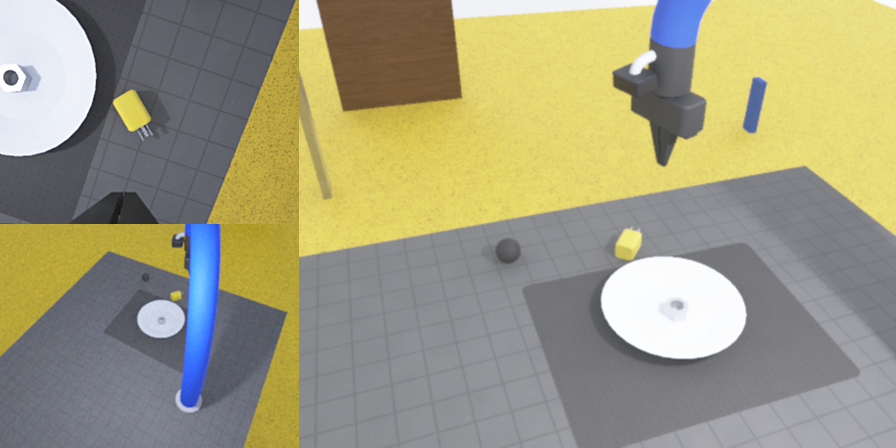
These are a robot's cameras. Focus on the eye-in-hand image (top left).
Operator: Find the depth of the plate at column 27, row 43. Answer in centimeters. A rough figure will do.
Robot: It's about 27 centimeters away.
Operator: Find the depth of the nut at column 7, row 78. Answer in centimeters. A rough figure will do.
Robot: It's about 26 centimeters away.
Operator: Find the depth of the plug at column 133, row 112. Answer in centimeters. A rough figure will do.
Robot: It's about 25 centimeters away.
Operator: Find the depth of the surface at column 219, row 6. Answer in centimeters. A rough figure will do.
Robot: It's about 28 centimeters away.
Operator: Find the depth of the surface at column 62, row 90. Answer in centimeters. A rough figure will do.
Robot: It's about 27 centimeters away.
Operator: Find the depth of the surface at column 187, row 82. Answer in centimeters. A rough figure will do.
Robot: It's about 28 centimeters away.
